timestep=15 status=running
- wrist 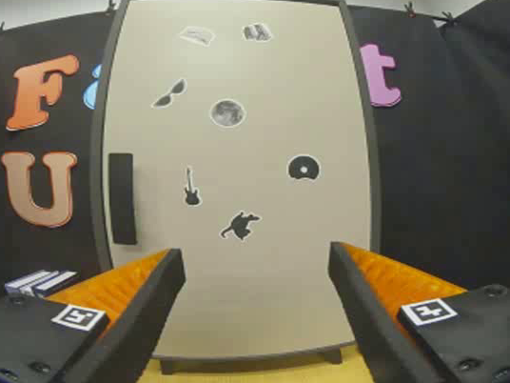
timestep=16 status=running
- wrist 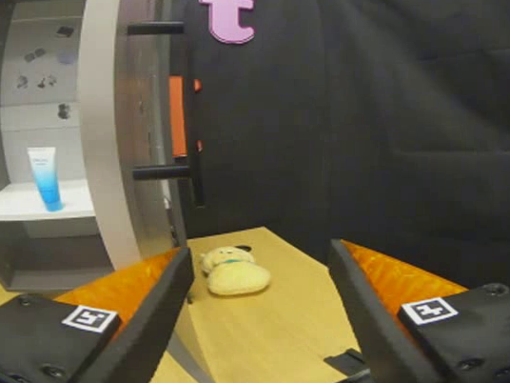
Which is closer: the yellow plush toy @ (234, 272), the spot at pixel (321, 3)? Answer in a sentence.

The yellow plush toy @ (234, 272) and the spot at pixel (321, 3) differ in depth, and the closer of them is the yellow plush toy @ (234, 272).

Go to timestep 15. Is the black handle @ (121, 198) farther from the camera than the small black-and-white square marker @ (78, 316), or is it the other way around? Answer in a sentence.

Given the black handle @ (121, 198) and the small black-and-white square marker @ (78, 316), the farther one from the lens is the black handle.

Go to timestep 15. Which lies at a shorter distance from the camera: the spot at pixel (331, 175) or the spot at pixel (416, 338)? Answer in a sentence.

Comparing the spot at pixel (331, 175) and the spot at pixel (416, 338), the smaller distance from the camera belongs to the spot at pixel (416, 338).

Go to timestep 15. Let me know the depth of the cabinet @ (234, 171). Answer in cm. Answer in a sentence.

The estimated depth of the cabinet @ (234, 171) from the camera is 40.4 cm.

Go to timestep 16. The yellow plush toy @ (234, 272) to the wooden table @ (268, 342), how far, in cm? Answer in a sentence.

The real-world distance between the yellow plush toy @ (234, 272) and the wooden table @ (268, 342) is approximately 24.2 cm.

